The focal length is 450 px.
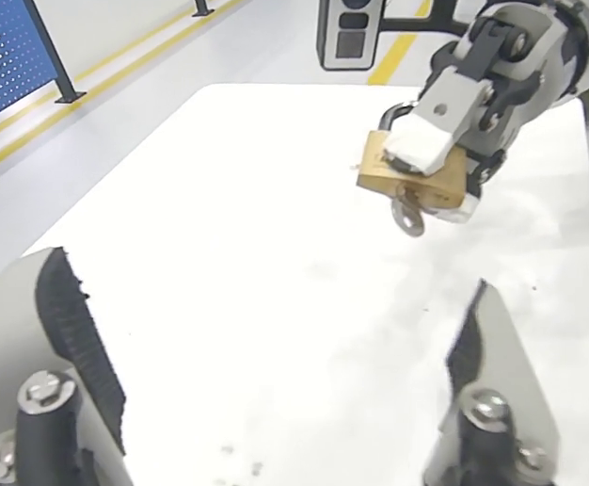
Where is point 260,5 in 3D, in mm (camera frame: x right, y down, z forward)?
(-255, -1755, 3420)

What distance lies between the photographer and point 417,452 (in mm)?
292

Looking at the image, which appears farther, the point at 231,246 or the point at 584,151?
the point at 584,151

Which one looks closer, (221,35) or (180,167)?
(180,167)

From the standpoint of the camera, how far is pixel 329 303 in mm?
403

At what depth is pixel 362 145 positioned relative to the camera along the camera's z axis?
0.59m

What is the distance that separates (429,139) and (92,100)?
263.8 cm

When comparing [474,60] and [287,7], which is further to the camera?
[287,7]

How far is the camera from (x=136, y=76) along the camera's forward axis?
103.13 inches

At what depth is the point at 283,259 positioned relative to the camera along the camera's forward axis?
45.5 cm

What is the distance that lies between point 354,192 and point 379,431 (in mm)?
289

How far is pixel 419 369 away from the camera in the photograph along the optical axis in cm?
34.1

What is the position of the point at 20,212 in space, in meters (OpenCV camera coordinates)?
(-1.078, -0.122, 1.740)

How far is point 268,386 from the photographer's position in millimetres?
344

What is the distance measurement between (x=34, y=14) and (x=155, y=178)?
2.23 meters

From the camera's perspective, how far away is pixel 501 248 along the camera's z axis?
42.9 centimetres

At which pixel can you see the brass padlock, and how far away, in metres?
[418,183], 0.185 metres

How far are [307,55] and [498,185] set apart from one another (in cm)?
232.5
